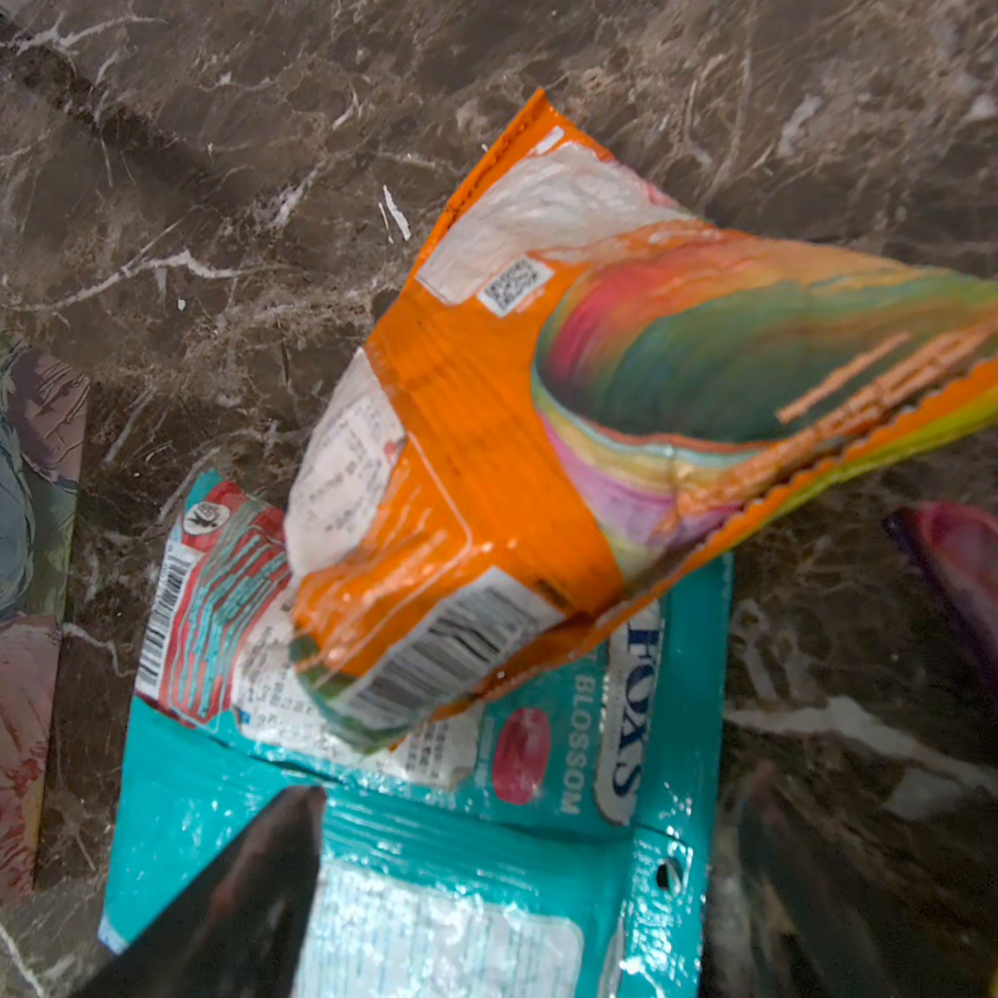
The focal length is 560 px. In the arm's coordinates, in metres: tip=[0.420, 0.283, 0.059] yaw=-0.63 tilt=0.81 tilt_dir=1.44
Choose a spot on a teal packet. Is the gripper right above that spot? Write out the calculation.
Teal packet: pixel (518, 840)
Where the gripper would land: (576, 784)
Offset right in the image ≈ -0.012 m
Offset up in the image ≈ -0.011 m
Image right, in the arm's axes = (cos(yaw), sin(yaw)) = (cos(-0.63), sin(-0.63)) = (0.808, -0.589)
Image up, in the arm's axes = (-sin(yaw), cos(yaw)) = (0.589, 0.808)
Move = offset right · image right + offset up · image up = -0.012 · (0.808, -0.589) + (-0.011) · (0.589, 0.808) = (-0.016, -0.002) m
Target = tip + move = (0.420, 0.283) + (-0.016, -0.002) = (0.404, 0.281) m
Distance to move = √((-0.016)² + (-0.002)²) = 0.016 m
Lined up (within 0.02 m)? 0.016 < 0.02, so yes
